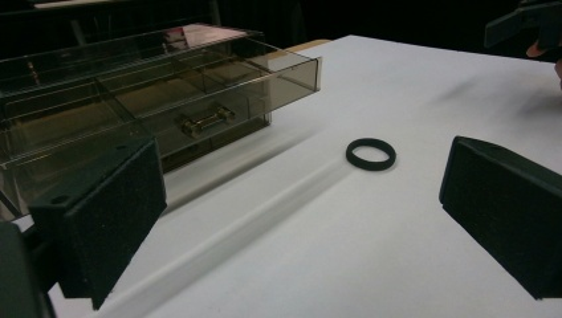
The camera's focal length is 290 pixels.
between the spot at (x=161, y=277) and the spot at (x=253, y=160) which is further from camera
The spot at (x=253, y=160)
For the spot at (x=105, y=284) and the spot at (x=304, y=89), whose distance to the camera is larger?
The spot at (x=304, y=89)
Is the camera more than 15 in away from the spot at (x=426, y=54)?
Yes
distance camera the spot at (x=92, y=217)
2.4 in
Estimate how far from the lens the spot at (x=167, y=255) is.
7.9 in
